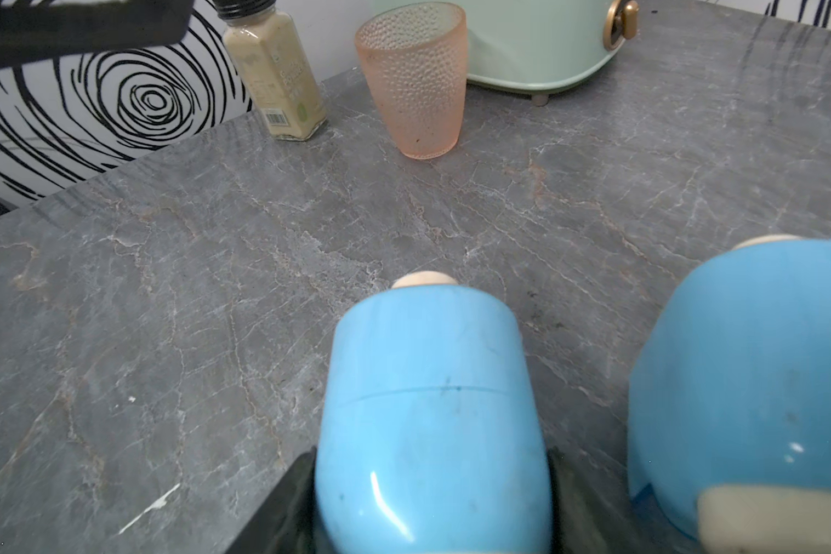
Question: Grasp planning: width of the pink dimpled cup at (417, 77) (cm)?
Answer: 6.5 centimeters.

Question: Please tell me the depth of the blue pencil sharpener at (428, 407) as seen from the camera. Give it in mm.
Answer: 79 millimeters.

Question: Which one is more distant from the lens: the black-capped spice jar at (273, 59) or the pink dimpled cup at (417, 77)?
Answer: The black-capped spice jar.

